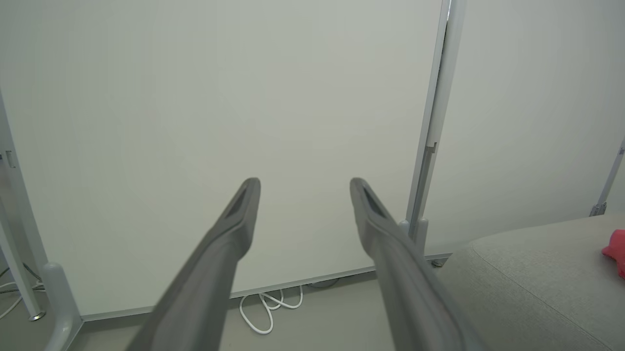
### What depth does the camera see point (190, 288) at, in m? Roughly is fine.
0.06 m

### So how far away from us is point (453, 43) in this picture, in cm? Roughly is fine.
65 cm

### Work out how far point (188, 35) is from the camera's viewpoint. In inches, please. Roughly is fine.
19 in

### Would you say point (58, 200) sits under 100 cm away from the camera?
yes

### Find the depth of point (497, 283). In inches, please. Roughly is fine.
17 in

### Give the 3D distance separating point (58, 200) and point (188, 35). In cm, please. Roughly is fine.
45 cm

